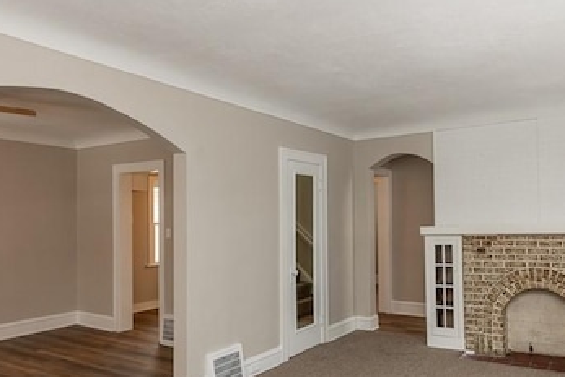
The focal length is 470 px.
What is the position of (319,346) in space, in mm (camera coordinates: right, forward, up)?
(443, 5123, -1785)

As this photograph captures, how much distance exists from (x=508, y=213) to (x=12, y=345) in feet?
19.2

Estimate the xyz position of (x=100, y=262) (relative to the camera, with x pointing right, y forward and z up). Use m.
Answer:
(-2.38, 6.67, -1.02)

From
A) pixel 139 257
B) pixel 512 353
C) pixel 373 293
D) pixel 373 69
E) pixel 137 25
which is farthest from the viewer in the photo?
pixel 139 257

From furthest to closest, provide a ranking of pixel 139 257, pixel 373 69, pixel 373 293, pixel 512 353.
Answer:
pixel 139 257 > pixel 373 293 > pixel 512 353 > pixel 373 69

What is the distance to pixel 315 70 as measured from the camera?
3621mm

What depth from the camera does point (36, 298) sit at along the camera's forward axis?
21.5 ft

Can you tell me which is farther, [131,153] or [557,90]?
[131,153]

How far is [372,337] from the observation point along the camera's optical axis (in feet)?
17.9

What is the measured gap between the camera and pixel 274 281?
15.3 ft

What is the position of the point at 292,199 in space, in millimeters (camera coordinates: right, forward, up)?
(137, 4993, -122)

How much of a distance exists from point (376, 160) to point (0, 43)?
4017mm

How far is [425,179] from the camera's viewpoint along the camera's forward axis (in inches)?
261

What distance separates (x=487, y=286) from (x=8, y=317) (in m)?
5.77

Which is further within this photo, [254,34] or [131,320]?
[131,320]

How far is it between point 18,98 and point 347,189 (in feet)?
11.6

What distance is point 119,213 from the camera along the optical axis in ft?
21.3

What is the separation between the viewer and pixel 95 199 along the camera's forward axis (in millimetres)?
6818

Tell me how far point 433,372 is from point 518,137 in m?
2.58

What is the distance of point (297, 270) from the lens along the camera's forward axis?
5013mm

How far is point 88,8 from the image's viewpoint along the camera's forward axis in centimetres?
275

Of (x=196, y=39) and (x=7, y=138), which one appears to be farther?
(x=7, y=138)

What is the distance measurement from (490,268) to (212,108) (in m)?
3.20
